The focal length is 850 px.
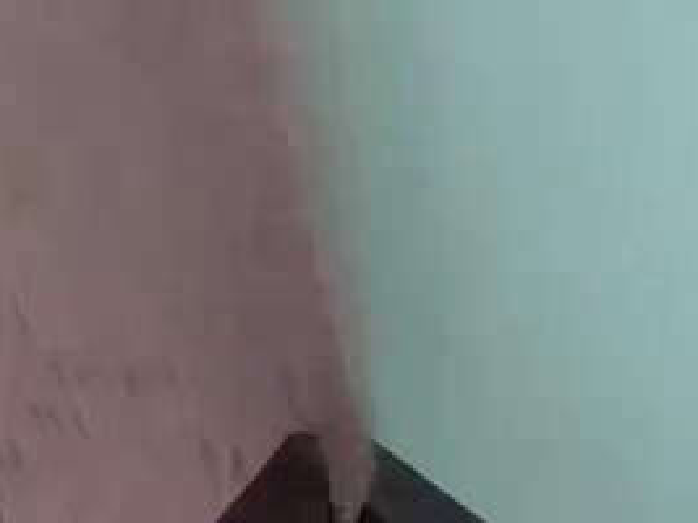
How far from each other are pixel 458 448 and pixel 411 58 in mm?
184

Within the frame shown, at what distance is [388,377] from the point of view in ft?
1.231

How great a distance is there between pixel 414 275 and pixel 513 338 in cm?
5.3

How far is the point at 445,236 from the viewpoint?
397mm

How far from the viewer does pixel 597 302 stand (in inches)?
15.76

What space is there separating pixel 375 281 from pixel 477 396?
6.8cm

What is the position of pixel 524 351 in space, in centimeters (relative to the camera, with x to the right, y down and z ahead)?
(7.7, 4.1, 38.8)

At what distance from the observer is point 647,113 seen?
428mm

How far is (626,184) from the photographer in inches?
16.44

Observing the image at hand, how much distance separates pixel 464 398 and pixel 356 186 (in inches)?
4.22

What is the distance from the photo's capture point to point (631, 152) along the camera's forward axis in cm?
42.2

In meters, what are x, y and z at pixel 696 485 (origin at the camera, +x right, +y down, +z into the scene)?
(0.151, 0.099, 0.383)

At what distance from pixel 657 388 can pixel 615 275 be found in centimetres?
5.4

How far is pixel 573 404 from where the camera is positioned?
38.5 cm

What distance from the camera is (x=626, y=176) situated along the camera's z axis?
419 mm

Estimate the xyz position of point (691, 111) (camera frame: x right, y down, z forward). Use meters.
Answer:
(0.161, -0.070, 0.431)

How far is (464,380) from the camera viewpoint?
0.381 m

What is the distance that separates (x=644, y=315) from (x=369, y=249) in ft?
0.423
